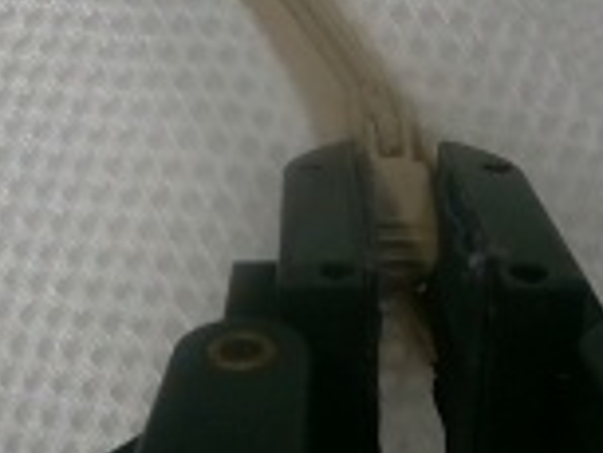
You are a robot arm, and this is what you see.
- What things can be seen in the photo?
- Dark gripper jaws, a beige strip-like item, a pale textured surface
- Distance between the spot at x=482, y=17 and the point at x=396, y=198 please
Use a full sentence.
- A straight line from the spot at x=482, y=17 to the point at x=396, y=198 would be 5.6 cm long.
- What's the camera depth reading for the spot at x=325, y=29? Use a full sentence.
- Measured from the camera, the spot at x=325, y=29 is 10.9 cm away.
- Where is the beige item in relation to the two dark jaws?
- Between them, extending out past their tips
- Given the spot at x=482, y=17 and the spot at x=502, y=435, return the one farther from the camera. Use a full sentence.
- Comparing how far the spot at x=482, y=17 and the spot at x=502, y=435 are from the camera, the farther is the spot at x=482, y=17.
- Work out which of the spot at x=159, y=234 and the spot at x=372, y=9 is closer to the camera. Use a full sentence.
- Measured from the camera, the closer of the spot at x=159, y=234 and the spot at x=372, y=9 is the spot at x=159, y=234.
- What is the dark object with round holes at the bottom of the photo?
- A gripper
